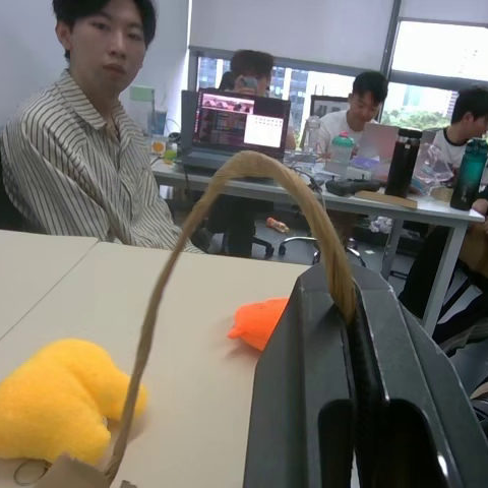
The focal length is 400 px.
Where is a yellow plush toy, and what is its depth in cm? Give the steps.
Location: (47, 412)
Endpoints: (2, 381), (105, 426)
Size in pixels = sqrt((105 - 2)**2 + (426 - 381)**2) = 112 px
Real size ~ 8.3 cm
Depth = focal length * real size / size in pixels = 400 * 8.3 / 112 = 29.6 cm
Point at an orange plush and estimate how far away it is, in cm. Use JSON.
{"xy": [256, 319], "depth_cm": 43.2}
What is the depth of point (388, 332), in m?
0.07
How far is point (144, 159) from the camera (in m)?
1.12
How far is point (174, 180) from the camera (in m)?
1.15
